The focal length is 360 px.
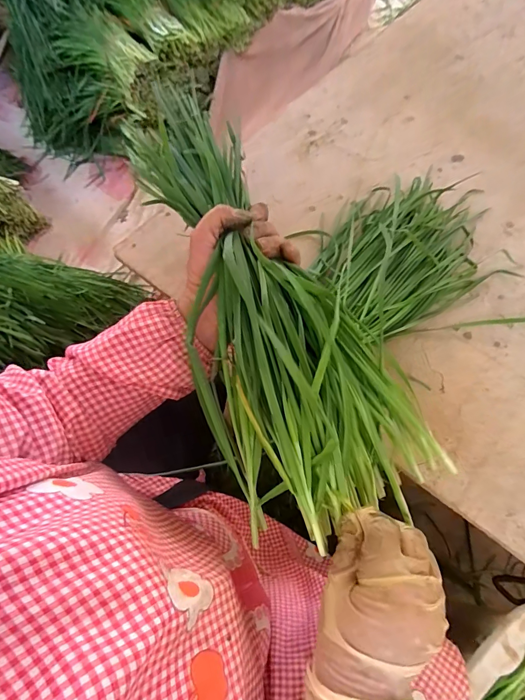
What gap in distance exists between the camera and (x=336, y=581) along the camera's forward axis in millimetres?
214

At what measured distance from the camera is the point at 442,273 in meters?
0.539

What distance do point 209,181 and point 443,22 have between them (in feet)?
2.854

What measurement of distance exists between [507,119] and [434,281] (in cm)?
43.0

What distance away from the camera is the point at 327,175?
0.680 meters

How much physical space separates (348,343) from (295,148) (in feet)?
1.694

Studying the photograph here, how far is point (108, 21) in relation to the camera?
111.0cm

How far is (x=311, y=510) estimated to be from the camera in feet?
0.815

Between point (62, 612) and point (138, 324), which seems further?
point (138, 324)

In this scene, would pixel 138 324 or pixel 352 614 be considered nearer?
pixel 352 614

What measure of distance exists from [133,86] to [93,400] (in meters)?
1.074

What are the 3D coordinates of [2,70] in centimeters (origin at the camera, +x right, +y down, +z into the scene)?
(-86.0, -88.8, 142.6)

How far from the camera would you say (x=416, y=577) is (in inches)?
7.75

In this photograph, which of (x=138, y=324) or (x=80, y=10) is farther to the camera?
(x=80, y=10)

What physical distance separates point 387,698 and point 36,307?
0.751 metres

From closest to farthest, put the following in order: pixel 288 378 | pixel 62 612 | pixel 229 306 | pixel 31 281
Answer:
1. pixel 62 612
2. pixel 288 378
3. pixel 229 306
4. pixel 31 281

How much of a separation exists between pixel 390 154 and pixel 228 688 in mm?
781

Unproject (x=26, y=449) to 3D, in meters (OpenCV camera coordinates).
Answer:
(-0.174, 0.079, 0.264)

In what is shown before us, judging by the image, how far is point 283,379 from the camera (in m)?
0.275

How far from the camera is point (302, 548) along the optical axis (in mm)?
488

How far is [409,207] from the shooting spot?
600 millimetres

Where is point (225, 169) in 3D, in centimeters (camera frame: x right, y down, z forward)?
(-3.0, -14.8, 35.1)

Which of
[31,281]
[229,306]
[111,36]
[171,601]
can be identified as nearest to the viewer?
[171,601]
